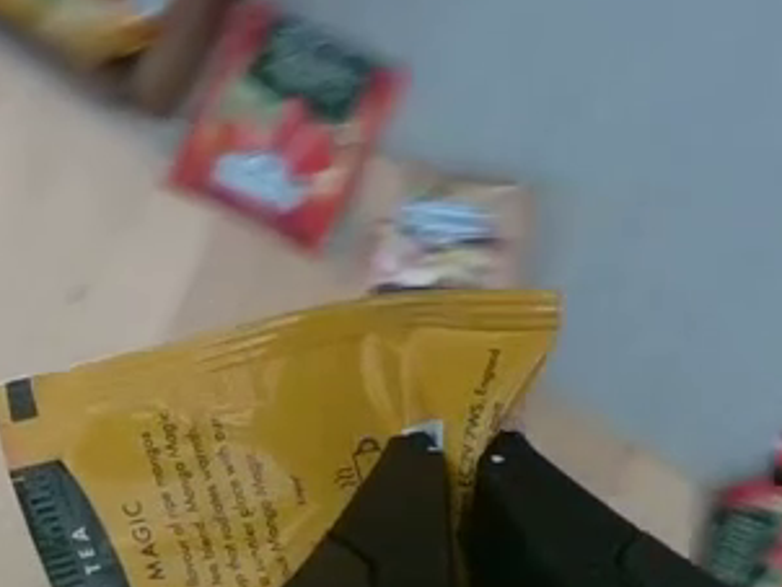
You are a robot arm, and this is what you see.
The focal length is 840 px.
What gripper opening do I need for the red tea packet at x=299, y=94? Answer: Just about 64 millimetres.
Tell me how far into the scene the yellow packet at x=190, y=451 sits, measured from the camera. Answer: The depth is 107 millimetres.
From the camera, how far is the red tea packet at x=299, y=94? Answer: Maybe 314 millimetres.
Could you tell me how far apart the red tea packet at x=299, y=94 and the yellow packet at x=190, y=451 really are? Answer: Around 229 millimetres.
